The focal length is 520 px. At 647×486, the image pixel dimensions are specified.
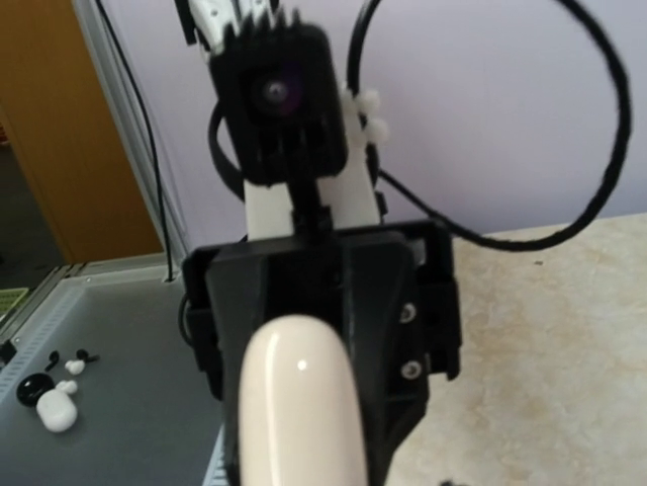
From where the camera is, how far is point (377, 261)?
0.16 metres

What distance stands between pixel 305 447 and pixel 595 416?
415mm

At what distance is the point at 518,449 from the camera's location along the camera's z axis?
1.316 ft

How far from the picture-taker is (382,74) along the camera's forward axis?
0.66 meters

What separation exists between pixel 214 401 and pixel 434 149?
438 mm

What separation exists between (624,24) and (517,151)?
22.4 centimetres

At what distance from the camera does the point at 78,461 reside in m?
0.49

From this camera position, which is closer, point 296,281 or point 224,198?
point 296,281

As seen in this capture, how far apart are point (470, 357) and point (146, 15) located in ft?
1.93

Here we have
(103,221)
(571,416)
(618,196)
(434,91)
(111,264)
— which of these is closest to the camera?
(571,416)

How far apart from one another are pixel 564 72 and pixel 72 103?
1207 millimetres

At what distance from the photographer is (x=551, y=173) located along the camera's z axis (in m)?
0.70

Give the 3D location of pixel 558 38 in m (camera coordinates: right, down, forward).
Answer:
(0.310, -0.264, 0.604)

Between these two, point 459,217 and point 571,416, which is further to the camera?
point 459,217

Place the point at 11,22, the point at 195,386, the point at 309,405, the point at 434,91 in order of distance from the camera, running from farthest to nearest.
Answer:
1. the point at 11,22
2. the point at 434,91
3. the point at 195,386
4. the point at 309,405

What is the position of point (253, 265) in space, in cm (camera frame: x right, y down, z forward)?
(-2.1, 0.7, 16.6)

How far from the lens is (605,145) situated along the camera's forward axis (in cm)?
66.7

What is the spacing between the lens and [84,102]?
128.8 centimetres

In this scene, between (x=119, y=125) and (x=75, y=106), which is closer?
(x=119, y=125)

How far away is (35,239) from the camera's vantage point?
9.799 feet

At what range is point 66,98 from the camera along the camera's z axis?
1.29m

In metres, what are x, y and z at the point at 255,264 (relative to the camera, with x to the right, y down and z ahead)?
(-0.021, 0.007, 0.167)

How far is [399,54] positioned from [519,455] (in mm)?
491
